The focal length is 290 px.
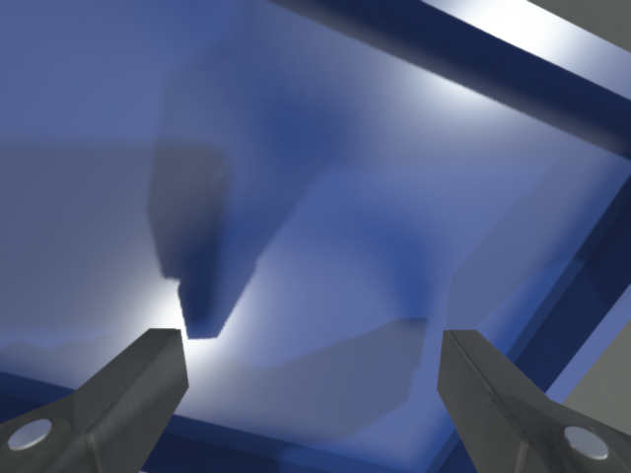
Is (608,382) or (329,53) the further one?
(608,382)

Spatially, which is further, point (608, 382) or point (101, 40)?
point (608, 382)

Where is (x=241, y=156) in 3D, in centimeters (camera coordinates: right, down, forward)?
(-1.8, -2.0, 7.1)

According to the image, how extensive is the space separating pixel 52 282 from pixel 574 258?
0.145 meters

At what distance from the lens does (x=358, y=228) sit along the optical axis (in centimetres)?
7.8

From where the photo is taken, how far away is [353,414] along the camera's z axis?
0.098 m

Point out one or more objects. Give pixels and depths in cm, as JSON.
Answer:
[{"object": "tray", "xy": [308, 213], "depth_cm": 7.6}]

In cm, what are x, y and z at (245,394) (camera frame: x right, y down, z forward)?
(-2.2, 5.1, 9.5)

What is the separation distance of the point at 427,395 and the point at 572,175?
7.7 cm

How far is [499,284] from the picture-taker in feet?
0.275

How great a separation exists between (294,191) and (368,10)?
0.042 m

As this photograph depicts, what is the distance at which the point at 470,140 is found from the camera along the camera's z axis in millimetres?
71

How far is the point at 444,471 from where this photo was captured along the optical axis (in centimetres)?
10.5

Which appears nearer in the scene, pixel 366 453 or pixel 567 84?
pixel 567 84

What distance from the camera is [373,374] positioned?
3.66 inches

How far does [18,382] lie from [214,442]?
6.4cm

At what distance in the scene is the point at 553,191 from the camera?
2.97 inches

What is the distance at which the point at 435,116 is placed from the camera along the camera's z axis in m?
0.069
